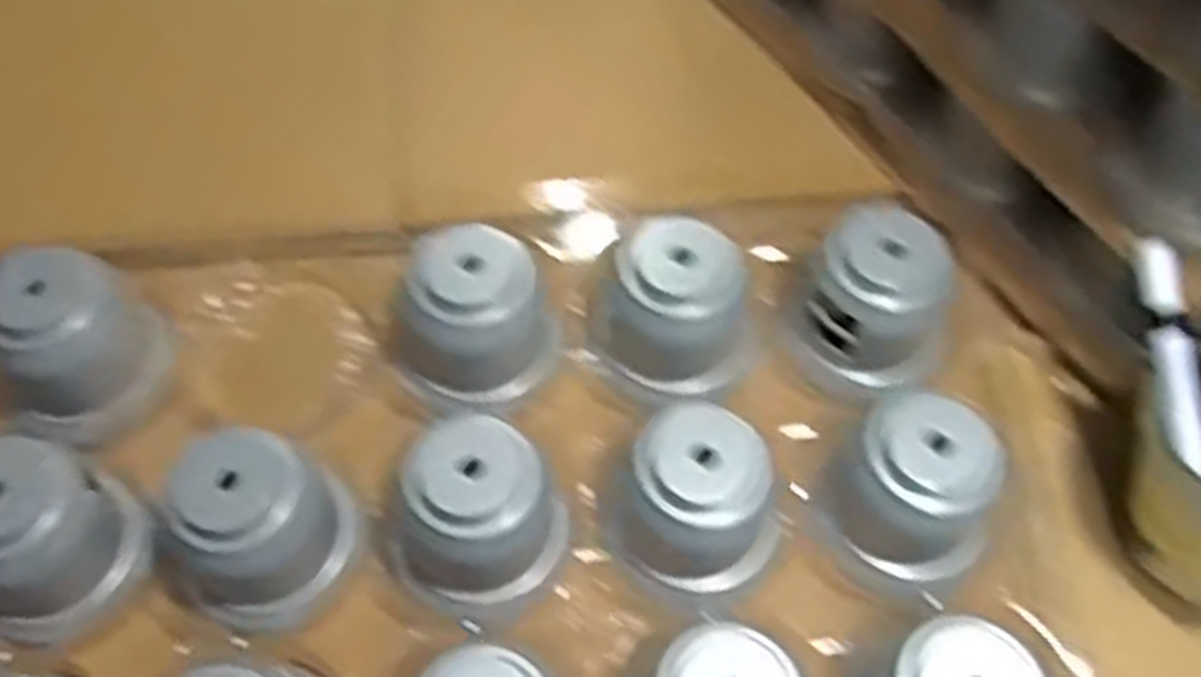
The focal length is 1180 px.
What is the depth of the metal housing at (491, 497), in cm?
55.8
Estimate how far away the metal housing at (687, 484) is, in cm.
56.9
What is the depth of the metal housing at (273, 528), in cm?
56.3
